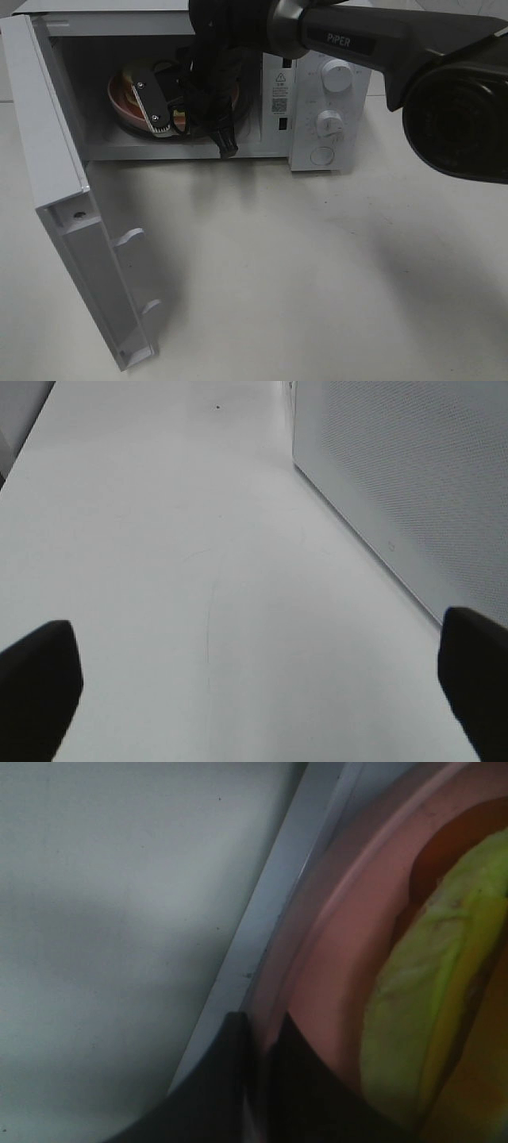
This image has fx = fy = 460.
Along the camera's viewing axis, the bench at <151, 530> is 487 mm out.
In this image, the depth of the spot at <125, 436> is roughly 586 mm.
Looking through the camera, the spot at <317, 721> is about 361 mm away.
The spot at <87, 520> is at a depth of 498 mm.
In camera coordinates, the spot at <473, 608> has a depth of 351 mm.
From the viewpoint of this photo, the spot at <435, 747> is 347 mm away.
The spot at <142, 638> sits 408 mm from the camera.
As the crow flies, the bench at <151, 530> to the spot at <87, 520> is 74 mm.
